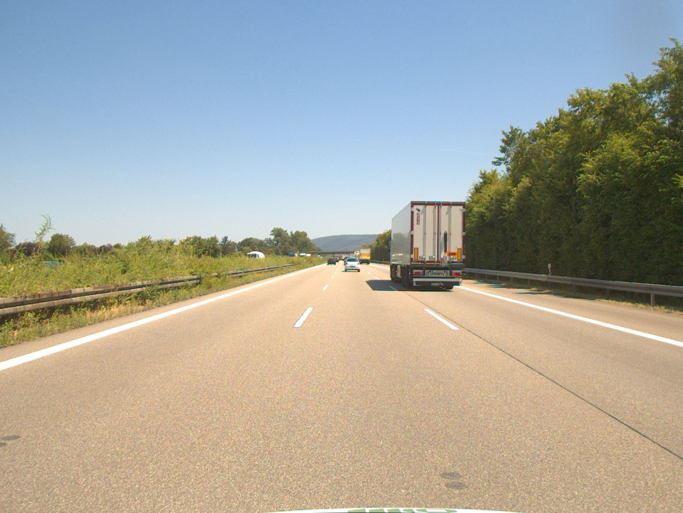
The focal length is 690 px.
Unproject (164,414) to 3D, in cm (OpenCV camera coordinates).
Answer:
(-173, 147, 681)

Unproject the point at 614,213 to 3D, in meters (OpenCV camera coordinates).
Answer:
(12.58, -1.86, 31.28)

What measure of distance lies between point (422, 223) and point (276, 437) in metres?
26.0

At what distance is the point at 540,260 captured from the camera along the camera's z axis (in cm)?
4472

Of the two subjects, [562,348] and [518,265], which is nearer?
[562,348]

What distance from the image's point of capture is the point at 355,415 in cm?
666

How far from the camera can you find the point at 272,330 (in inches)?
570

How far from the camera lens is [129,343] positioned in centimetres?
1221

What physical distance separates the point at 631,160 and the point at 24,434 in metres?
27.9

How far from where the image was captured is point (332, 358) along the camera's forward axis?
10428 millimetres

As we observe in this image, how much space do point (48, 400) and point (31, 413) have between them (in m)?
0.63

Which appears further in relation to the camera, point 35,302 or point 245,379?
point 35,302

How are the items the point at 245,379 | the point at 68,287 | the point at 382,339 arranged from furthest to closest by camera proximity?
the point at 68,287
the point at 382,339
the point at 245,379

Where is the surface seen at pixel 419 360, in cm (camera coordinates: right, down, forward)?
(118, 149, 1039)

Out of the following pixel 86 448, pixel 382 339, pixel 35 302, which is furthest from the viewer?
pixel 35 302

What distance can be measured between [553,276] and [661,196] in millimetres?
7993

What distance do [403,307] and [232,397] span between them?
14067mm

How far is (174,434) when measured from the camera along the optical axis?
604cm

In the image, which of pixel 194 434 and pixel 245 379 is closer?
pixel 194 434

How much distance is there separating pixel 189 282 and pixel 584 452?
72.8 ft

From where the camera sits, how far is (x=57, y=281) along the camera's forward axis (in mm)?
15835

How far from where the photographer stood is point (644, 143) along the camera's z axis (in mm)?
28248

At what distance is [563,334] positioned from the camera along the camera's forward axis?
14077mm
